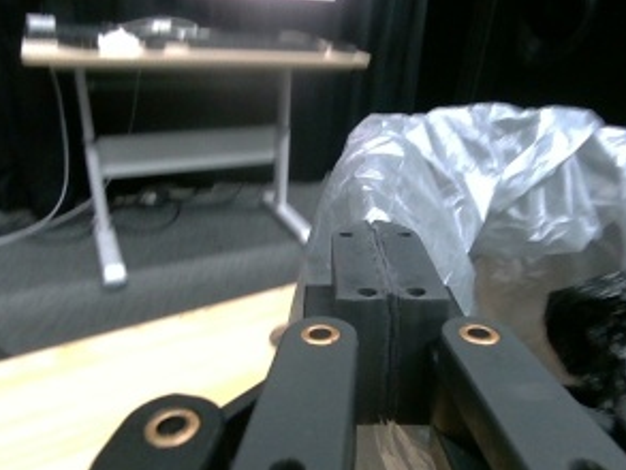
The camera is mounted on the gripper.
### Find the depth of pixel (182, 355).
18.4 inches or so.

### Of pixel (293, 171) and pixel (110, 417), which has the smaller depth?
That would be pixel (110, 417).

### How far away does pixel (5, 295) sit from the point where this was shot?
Somewhere near 58.3 inches.

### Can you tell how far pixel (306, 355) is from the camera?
That's 2.6 inches.

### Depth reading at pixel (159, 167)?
Maybe 71.0 inches.

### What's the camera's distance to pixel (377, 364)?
3.2 inches or so.

